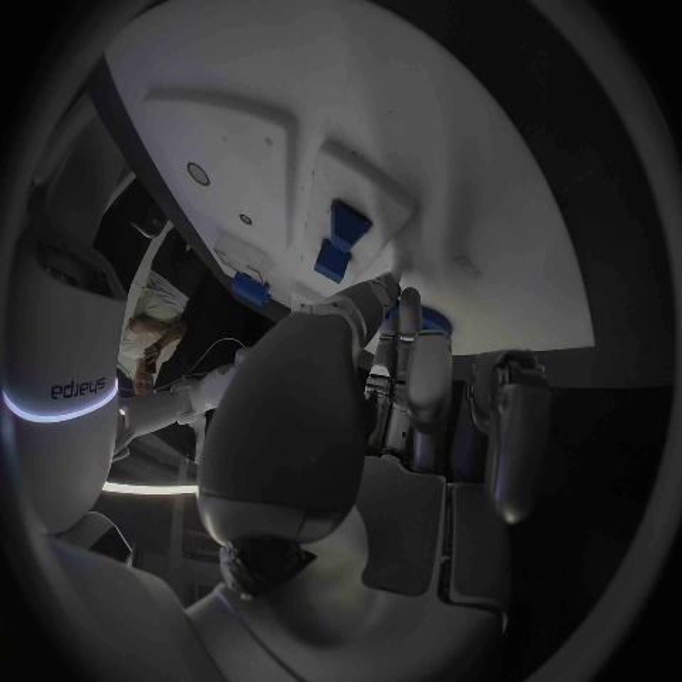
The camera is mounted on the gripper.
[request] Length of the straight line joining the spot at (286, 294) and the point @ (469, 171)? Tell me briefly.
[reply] roughly 30.8 centimeters
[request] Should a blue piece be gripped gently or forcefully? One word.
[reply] Gently
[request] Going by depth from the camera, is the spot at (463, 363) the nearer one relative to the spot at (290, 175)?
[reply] No.
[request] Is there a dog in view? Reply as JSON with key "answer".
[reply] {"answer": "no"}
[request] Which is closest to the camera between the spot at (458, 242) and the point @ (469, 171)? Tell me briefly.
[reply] The point @ (469, 171) is closer.
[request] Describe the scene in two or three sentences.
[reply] A dim fisheye view shows a robot's grey and white arms and body near a large pale surface with raised and recessed shapes. Several blue pieces sit on that surface, with a robotic hand close to one of them. A person is partly visible in the background on the left.
